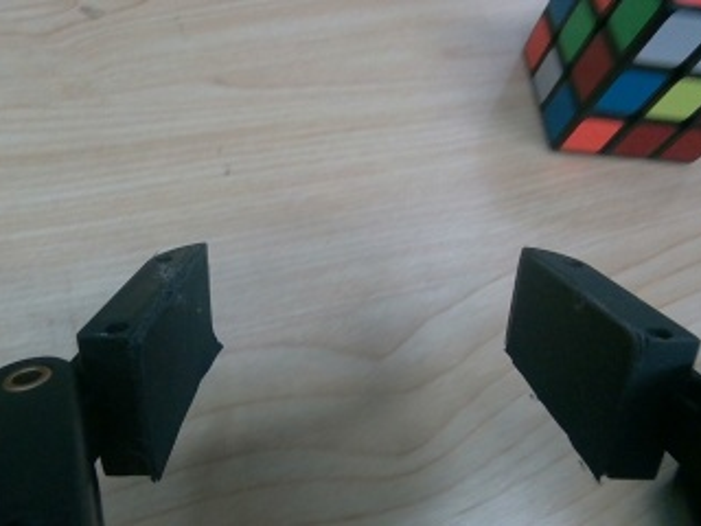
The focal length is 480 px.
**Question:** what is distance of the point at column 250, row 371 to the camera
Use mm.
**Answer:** Roughly 121 mm.

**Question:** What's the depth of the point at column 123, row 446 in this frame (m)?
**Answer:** Roughly 0.069 m.

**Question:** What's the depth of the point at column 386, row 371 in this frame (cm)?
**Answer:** Roughly 12.7 cm.

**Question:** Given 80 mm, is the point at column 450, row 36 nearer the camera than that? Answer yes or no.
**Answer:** No.

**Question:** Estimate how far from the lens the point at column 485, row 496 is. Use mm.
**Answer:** Roughly 117 mm.

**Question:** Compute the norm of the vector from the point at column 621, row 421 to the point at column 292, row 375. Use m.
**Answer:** Roughly 0.074 m.

